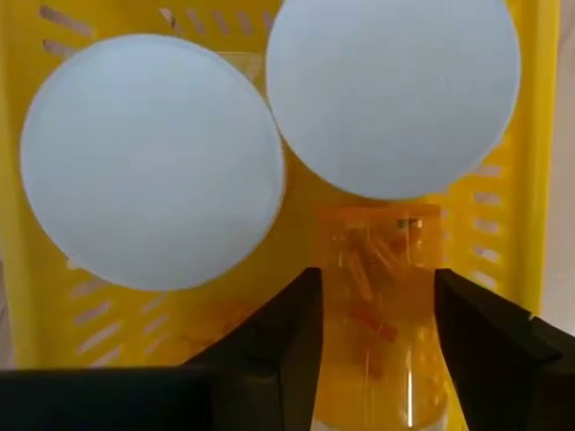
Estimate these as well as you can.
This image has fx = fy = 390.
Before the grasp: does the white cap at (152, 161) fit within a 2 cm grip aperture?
No
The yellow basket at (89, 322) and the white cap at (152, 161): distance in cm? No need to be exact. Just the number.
6
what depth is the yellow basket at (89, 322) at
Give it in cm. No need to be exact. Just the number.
9
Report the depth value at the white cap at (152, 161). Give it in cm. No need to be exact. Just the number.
6
